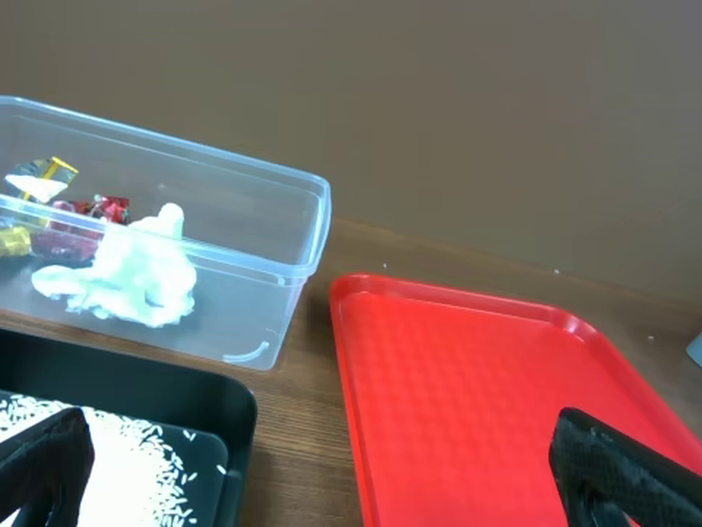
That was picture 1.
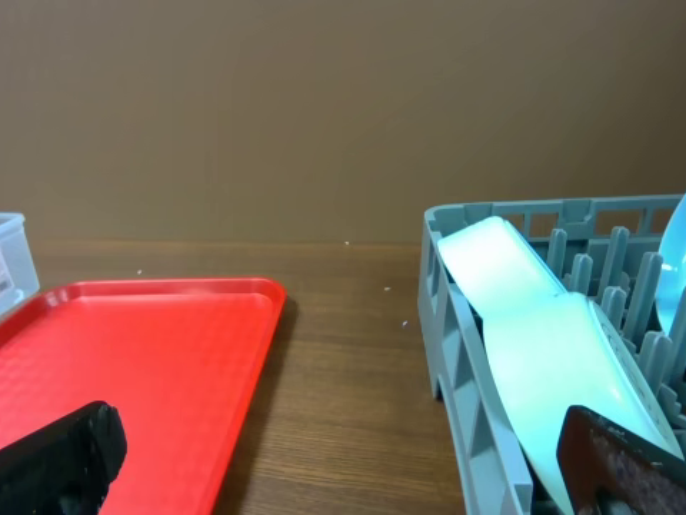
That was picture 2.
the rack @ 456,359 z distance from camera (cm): 27.7
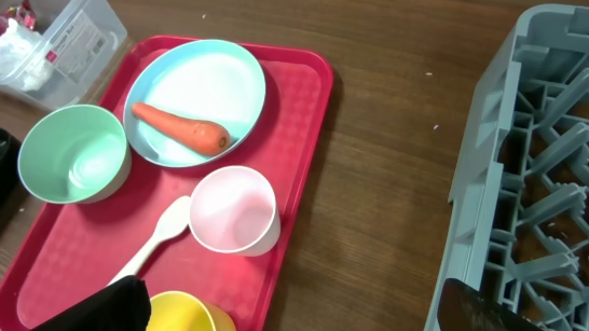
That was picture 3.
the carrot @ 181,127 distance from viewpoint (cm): 39.6
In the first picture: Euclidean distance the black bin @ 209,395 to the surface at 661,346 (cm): 52.9
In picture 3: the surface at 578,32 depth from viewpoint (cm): 31.2
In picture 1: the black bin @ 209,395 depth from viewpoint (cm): 27.3
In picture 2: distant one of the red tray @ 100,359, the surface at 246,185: surface at 246,185
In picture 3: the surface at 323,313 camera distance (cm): 32.8
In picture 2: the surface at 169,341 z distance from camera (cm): 45.4
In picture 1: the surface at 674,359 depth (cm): 54.5
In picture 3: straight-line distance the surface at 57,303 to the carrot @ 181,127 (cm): 23.3
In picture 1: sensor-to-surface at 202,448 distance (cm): 27.5
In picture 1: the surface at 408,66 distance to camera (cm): 54.1
